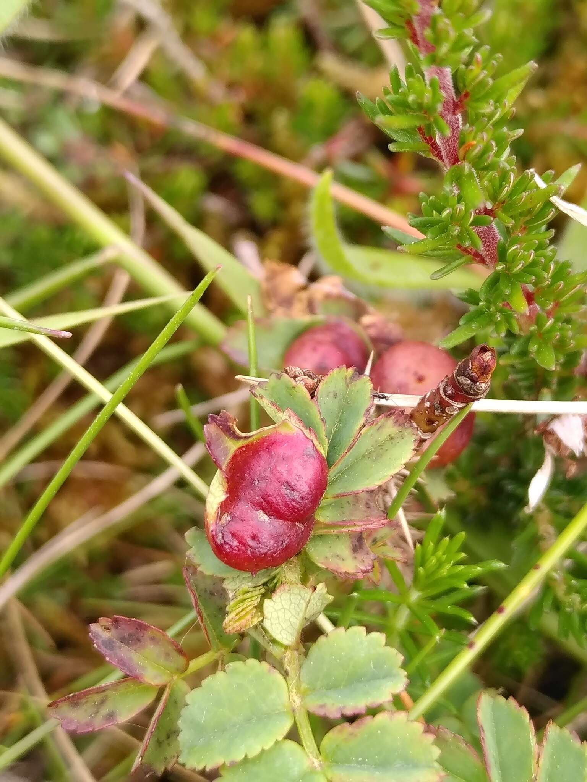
Is the small oval leaflet @ <102, 705> less than 4 cm out from the lens? Return a boolean.
Answer:
false
please estimate depth for the smooth red gall on stem @ <265, 497>
Answer:
6.6 cm
the depth at point <123, 643>?
Answer:
7.2 cm
Between point <440, 207> and point <128, 641>, what's the distance?
Answer:
3.9 cm
Do you think point <321, 227> or point <440, 207> is closer to the camera?
Answer:
point <440, 207>
Say the depth of point <128, 641>.
Answer:
7.2 cm
Please determine how far apart the smooth red gall on stem @ <265, 497> and the small oval leaflet @ <102, 705> are.
Answer:
2.0 cm
